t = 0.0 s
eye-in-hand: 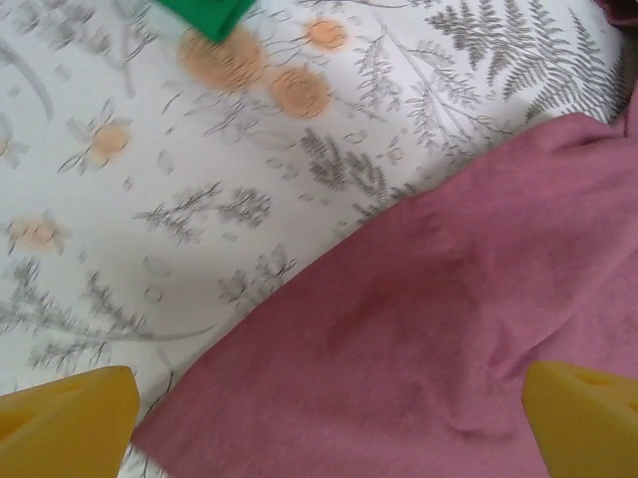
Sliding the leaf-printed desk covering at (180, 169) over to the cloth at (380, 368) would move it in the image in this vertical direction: down.
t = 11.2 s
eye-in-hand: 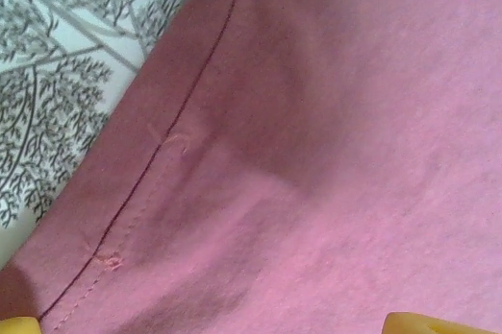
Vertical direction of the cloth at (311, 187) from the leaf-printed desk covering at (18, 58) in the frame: down
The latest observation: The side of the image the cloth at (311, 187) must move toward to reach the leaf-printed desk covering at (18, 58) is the left.
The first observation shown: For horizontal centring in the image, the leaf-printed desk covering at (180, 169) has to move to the right.
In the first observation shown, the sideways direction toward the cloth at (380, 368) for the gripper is right.
